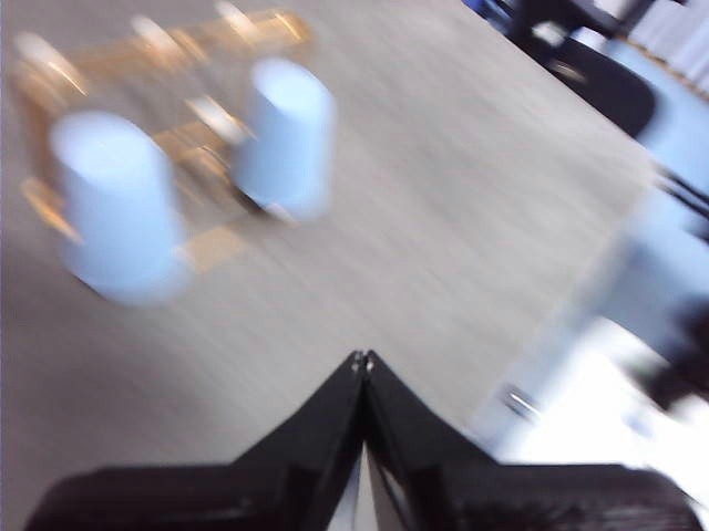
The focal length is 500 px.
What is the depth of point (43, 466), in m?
0.35
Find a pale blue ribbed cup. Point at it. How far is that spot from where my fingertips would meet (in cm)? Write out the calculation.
Where the fingertips would meet: at (362, 367), depth ≈ 13.3 cm
Pale blue ribbed cup: at (281, 166), depth ≈ 45.3 cm
Forward = object depth - fingertip depth = 45.3 - 13.3 = 32.0 cm
Right of the fingertips ≈ -7.3 cm
Down from the fingertips ≈ -11.7 cm
Distance = √(forward² + right² + down²) = √(32.0² + (-7.3)² + (-11.7)²) = 34.8 cm
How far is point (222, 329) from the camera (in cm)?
44.6
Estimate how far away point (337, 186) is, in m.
0.58
